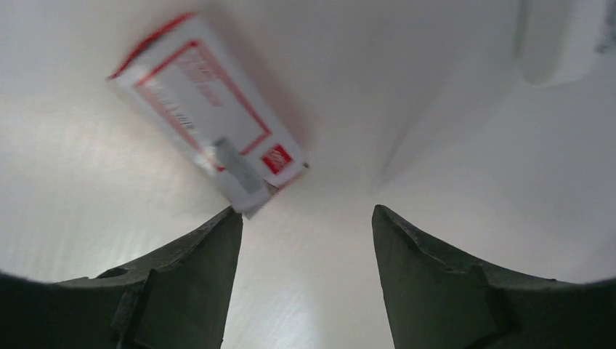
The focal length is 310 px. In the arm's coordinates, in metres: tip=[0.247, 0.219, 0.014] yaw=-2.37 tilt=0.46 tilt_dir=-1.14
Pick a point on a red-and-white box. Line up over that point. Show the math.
Red-and-white box: at (180, 75)
Where the gripper would land: (304, 201)
Gap right in the image ~ -0.047 m
Gap up in the image ~ 0.064 m
Image right, in the arm's axes = (cos(yaw), sin(yaw)) = (cos(-2.37), sin(-2.37)) = (-0.717, -0.697)
Image up, in the arm's axes = (-sin(yaw), cos(yaw)) = (0.697, -0.717)
Move = gap right * image right + gap up * image up = -0.047 * (-0.717, -0.697) + 0.064 * (0.697, -0.717) = (0.078, -0.013) m
Goal = tip + move = (0.247, 0.219) + (0.078, -0.013) = (0.325, 0.206) m
Distance to move = sqrt(0.078**2 + (-0.013)**2) = 0.079 m
Lined up before the move (within 0.02 m)? 0.079 >= 0.02, so no
